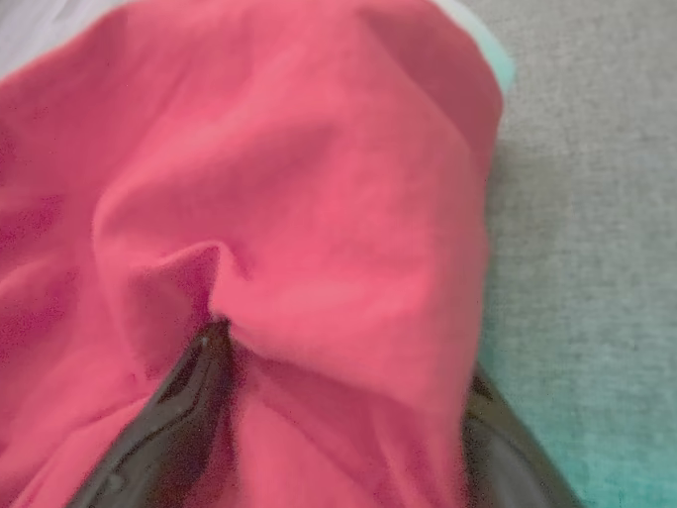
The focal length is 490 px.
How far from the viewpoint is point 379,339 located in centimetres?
7.0

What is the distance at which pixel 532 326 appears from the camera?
0.095 meters

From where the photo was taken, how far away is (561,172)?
114 millimetres

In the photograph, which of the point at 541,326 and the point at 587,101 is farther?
the point at 587,101

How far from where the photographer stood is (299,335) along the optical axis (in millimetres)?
76

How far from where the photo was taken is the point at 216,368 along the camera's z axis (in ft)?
0.287

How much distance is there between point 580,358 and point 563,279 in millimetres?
17

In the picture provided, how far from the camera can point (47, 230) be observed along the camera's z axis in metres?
0.112

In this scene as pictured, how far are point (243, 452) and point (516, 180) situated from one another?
0.085 m

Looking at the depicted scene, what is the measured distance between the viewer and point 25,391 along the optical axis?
0.101m

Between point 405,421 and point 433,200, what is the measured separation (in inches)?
1.32

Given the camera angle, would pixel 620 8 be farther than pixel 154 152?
Yes

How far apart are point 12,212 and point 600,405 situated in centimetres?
12.9

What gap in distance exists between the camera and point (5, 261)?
110 millimetres

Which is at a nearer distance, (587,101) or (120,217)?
(120,217)

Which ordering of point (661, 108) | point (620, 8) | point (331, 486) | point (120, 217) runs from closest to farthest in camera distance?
point (331, 486) < point (120, 217) < point (661, 108) < point (620, 8)

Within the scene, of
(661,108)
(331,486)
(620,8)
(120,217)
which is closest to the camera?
(331,486)

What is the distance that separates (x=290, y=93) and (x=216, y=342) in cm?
4.7

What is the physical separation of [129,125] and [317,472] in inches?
3.19

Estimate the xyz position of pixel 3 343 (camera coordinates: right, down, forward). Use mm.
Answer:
(-75, 20, 103)

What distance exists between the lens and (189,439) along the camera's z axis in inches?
3.03

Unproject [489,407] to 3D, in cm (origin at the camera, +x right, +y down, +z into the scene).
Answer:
(2.4, 2.5, 7.8)

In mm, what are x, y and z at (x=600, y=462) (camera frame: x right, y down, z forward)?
(43, 34, 78)
